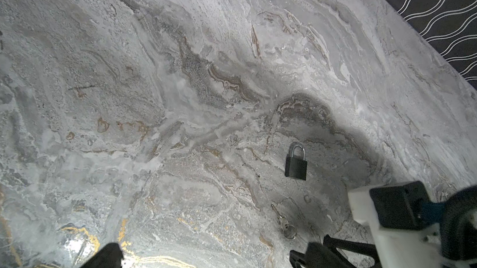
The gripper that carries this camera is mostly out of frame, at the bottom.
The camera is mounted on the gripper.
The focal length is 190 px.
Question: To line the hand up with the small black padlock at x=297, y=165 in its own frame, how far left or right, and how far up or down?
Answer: Right 12.6 cm; down 6.6 cm

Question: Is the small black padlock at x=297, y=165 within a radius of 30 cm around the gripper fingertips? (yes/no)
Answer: Yes

